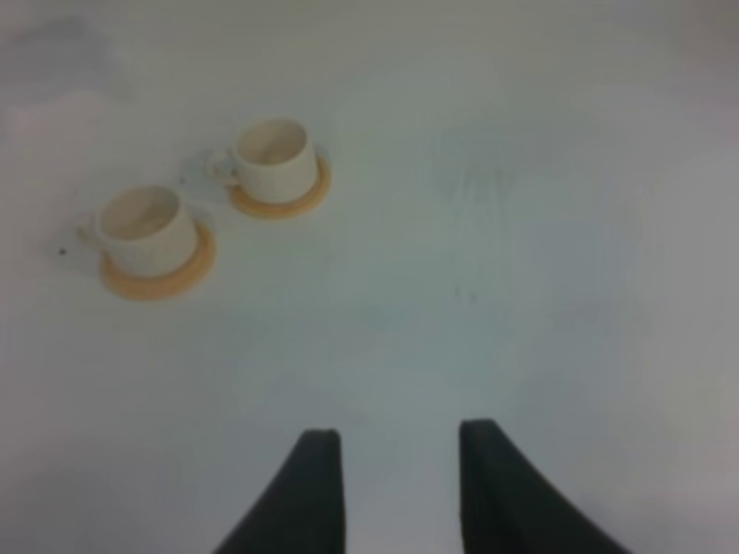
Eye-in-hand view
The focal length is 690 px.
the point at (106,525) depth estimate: 348 mm
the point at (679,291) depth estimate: 418 mm
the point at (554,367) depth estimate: 389 mm
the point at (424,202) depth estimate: 478 mm
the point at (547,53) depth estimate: 577 mm
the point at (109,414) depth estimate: 388 mm
